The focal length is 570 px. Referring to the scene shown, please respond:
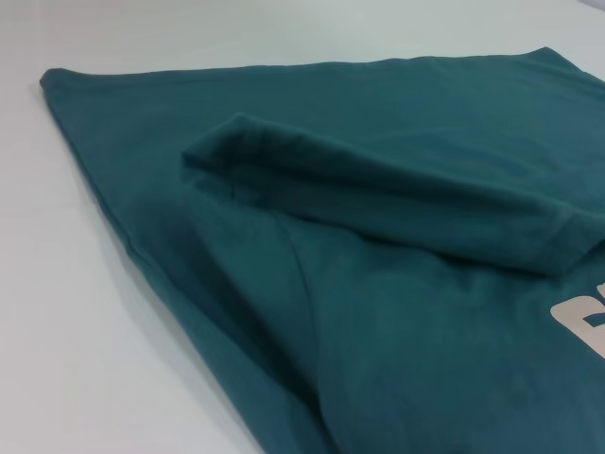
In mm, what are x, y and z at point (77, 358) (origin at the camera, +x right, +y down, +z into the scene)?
(-88, 52, 235)

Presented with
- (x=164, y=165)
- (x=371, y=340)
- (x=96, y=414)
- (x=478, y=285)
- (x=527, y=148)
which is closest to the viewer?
(x=96, y=414)

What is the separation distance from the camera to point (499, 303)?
0.291m

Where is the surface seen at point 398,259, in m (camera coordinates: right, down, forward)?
(0.055, 0.015, 0.310)

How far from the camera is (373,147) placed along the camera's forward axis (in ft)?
1.380

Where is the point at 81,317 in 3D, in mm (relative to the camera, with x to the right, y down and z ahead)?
(-93, 38, 253)

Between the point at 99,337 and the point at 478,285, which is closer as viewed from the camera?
the point at 99,337

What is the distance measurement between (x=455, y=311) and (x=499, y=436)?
7.0 cm

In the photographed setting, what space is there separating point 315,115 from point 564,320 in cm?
24.4

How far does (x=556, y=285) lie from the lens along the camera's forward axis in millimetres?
309

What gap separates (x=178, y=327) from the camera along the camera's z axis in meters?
0.254

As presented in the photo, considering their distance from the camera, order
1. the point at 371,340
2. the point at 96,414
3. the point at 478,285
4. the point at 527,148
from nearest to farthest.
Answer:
1. the point at 96,414
2. the point at 371,340
3. the point at 478,285
4. the point at 527,148

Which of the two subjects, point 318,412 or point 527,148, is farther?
point 527,148

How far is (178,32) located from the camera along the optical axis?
1.885 ft

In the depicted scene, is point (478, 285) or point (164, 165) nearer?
point (478, 285)

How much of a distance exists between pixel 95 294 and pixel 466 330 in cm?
17.2

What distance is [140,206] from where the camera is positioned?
1.060ft

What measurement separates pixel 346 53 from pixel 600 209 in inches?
11.92

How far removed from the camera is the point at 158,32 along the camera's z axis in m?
0.567

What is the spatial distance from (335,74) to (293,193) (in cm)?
24.9

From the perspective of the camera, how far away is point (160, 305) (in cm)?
26.4

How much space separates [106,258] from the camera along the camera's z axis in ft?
0.935
